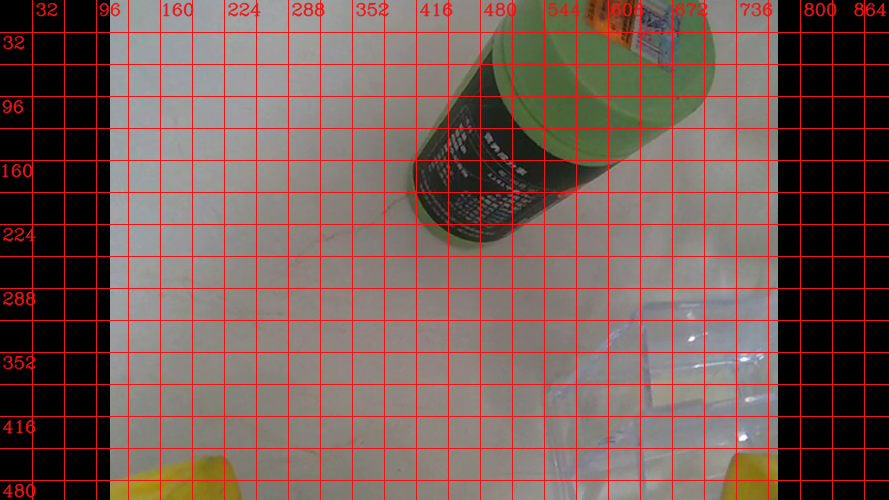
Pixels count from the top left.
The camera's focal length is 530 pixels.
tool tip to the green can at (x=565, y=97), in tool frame 19 mm to the right, then 59 mm up, then 54 mm forward
